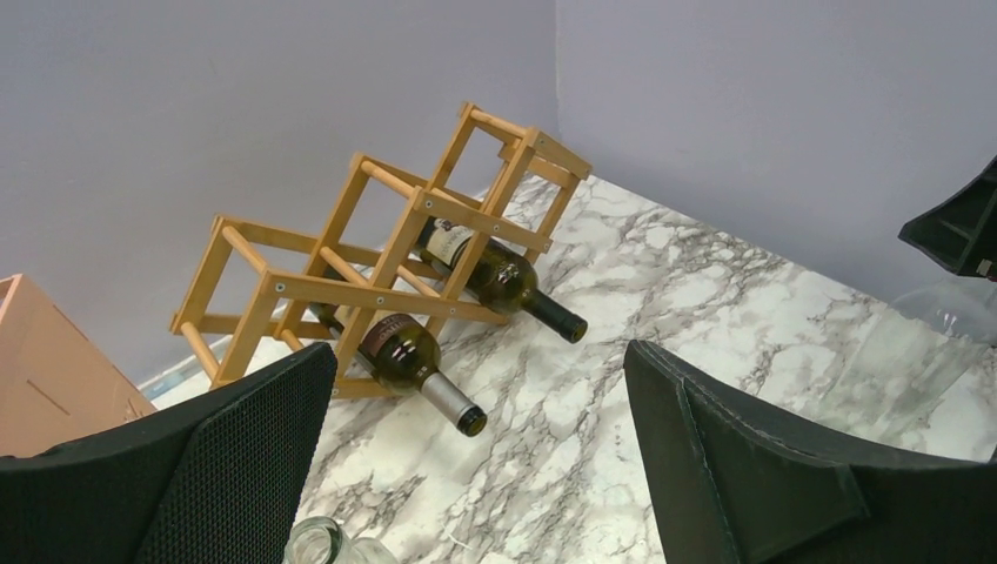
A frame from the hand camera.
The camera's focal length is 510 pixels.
Quick check: is the wine rack at (530, 153) to the right of the end effector?
Options: No | Yes
Yes
To avoid the brown label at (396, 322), does the gripper go right or left?
Options: left | right
right
which way from the bottle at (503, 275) are the jaws in the image, right or left?
Options: right | left
left
